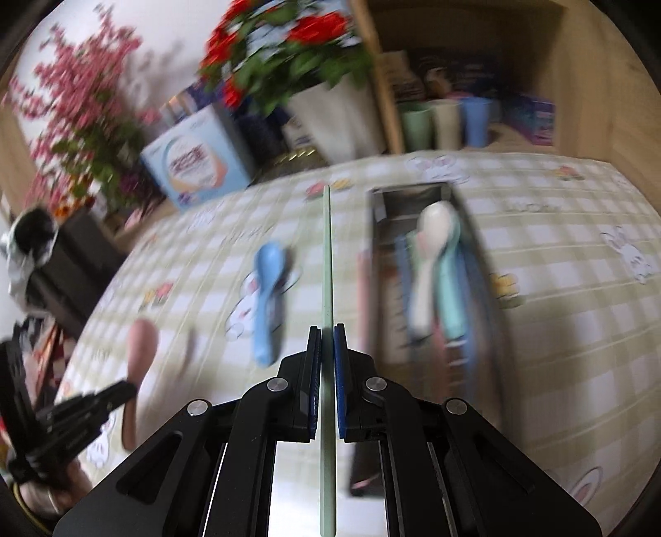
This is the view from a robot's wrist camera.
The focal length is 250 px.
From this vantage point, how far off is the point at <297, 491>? 5.1 inches.
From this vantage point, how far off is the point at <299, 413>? 2.7 inches.
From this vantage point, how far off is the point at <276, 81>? 13.0 inches.
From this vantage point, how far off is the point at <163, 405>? 8.1 inches.
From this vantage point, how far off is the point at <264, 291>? 10.1 inches.
